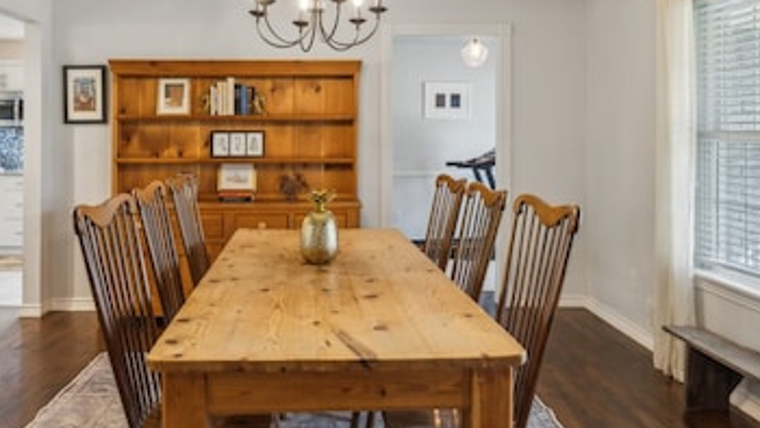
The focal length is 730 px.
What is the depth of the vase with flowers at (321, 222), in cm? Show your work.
Edges: (320, 190), (319, 265)
True size ~ 28.6 cm
Size in pixels = sqrt((320 - 319)**2 + (265 - 190)**2) = 75 px
Distance = focal length * true size / size in pixels = 730 * 28.6 / 75 = 278.4 cm
